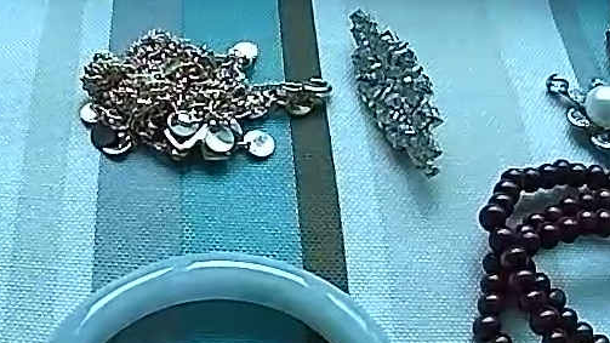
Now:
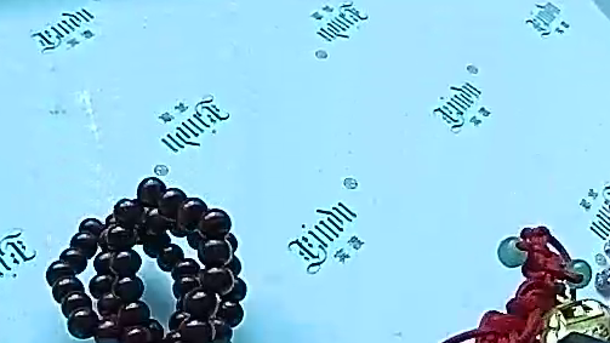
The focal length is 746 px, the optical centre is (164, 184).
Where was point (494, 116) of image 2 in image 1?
out of view
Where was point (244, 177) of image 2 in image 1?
out of view
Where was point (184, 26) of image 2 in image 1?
out of view
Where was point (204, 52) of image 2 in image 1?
out of view
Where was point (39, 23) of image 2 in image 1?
out of view
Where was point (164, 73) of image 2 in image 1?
out of view
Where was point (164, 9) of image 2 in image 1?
out of view
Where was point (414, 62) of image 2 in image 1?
out of view
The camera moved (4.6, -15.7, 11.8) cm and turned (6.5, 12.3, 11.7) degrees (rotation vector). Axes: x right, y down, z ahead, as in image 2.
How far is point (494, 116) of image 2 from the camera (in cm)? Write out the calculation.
Same point in image 1: out of view, so can't triangulate
Estimated depth ≈ 18.7 cm
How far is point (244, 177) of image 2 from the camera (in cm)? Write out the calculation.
Same point in image 1: out of view, so can't triangulate
Estimated depth ≈ 17.2 cm
